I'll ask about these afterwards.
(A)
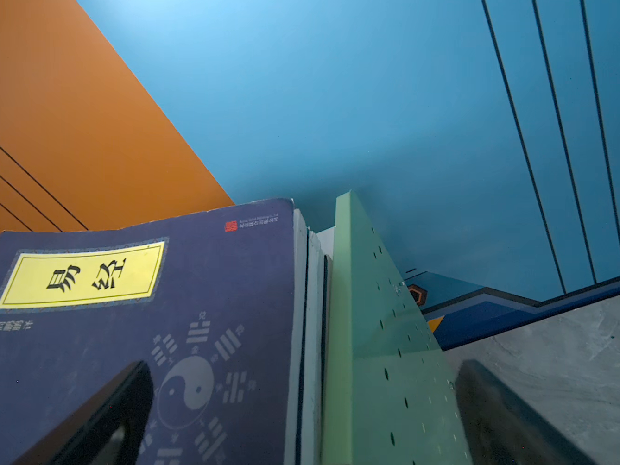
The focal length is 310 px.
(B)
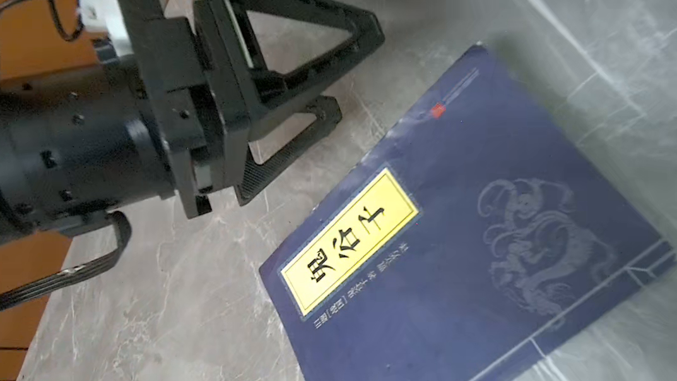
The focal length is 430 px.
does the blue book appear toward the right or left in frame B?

right

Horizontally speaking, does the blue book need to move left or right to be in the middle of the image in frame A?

right

